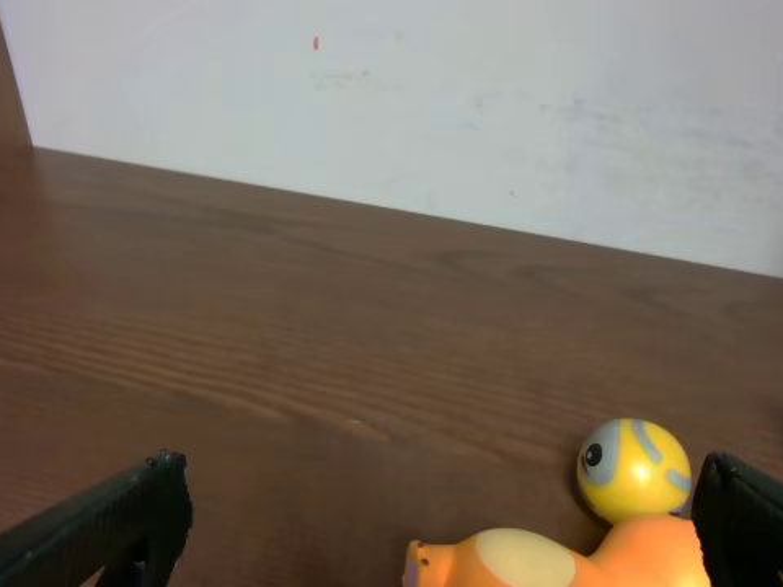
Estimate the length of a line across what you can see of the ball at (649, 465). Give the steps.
Actual size ≈ 5.6 cm
Edges: (578, 477), (688, 459)
Size in the image = √((688 − 578)² + (477 − 459)²) = 111 px
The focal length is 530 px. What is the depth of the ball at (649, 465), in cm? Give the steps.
Distance = focal length × actual size / size in the image = 530 × 5.6 / 111 = 26.7 cm
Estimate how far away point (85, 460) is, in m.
0.285
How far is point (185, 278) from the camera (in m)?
0.450
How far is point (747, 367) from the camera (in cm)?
44.1
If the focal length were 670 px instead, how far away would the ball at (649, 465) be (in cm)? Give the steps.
Distance = focal length × actual size / size in the image = 670 × 5.6 / 111 = 33.8 cm
